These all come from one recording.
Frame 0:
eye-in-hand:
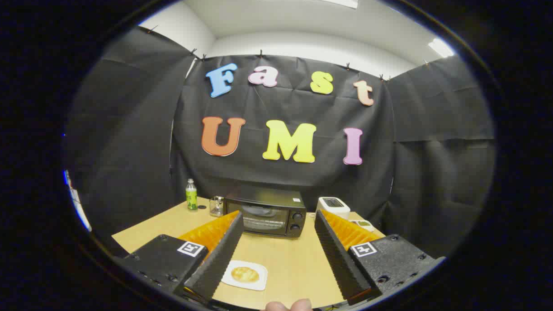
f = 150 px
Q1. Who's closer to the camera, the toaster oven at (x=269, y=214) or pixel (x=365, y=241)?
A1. Pixel (x=365, y=241) sits closer.

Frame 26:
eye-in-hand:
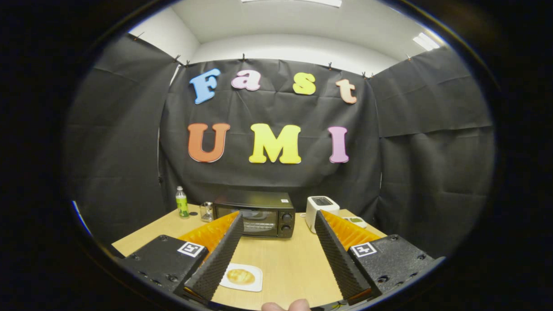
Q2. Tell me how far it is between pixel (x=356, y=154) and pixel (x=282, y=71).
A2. Estimated: 98.6 centimeters.

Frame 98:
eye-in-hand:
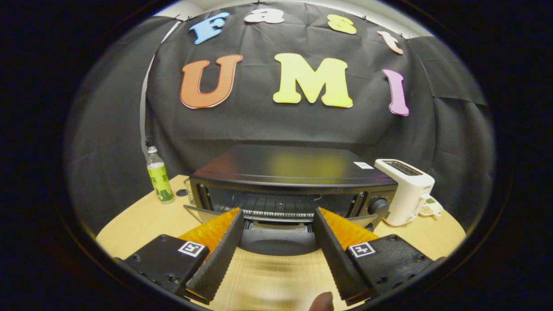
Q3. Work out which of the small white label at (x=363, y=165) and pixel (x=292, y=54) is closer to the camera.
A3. The small white label at (x=363, y=165).

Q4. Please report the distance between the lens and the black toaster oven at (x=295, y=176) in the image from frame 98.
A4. That's 20.2 centimeters.

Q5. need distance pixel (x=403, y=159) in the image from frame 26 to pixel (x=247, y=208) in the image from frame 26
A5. It's about 107.1 centimeters.

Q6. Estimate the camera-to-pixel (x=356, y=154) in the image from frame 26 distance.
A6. Roughly 101.8 centimeters.

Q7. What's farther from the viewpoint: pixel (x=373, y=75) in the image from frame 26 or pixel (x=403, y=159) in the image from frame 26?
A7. Pixel (x=373, y=75) in the image from frame 26, it's more distant.

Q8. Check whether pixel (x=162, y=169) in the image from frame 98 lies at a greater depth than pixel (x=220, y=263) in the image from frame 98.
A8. yes

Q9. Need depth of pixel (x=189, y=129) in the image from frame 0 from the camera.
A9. Roughly 94.1 centimeters.

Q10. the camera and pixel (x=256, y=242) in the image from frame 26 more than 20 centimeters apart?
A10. yes

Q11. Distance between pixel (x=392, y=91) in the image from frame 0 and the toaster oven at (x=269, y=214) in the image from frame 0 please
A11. Roughly 146.7 centimeters in a straight line.

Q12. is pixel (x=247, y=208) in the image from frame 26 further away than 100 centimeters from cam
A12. no

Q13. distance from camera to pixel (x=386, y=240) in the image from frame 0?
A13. It's about 5.9 centimeters away.

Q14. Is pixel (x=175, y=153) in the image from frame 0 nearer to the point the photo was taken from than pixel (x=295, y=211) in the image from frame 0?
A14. no

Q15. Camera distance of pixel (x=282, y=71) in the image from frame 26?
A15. Pixel (x=282, y=71) in the image from frame 26 sits about 106.6 centimeters away.

